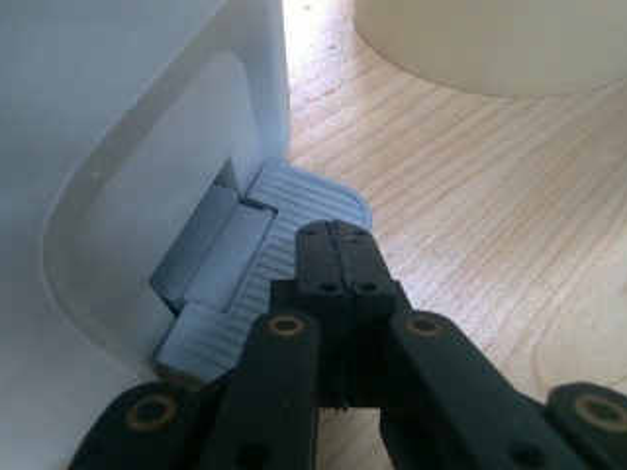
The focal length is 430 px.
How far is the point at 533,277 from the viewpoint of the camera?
0.125 m

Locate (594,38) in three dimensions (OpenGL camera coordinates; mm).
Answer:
(91, 64, -142)

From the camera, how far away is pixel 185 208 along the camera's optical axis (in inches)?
3.95

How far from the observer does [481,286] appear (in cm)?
12.4

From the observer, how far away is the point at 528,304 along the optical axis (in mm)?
121

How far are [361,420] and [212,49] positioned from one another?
9.1 cm

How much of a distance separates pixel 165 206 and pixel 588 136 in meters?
0.143

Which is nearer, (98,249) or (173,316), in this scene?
(98,249)

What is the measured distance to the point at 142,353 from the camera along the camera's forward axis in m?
0.097

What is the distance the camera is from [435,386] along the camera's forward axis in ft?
0.185

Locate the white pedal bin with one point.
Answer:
(18, 196)

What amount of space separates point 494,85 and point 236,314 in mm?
126

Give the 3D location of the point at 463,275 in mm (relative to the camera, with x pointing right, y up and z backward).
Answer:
(43, -12, -126)

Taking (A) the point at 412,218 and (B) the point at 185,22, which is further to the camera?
(A) the point at 412,218

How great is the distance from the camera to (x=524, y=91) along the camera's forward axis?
0.529 ft

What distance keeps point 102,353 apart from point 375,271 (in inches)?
2.18

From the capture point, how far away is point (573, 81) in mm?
157

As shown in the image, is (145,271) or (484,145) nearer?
(145,271)

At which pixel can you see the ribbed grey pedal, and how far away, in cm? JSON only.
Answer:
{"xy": [263, 265], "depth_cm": 12.0}
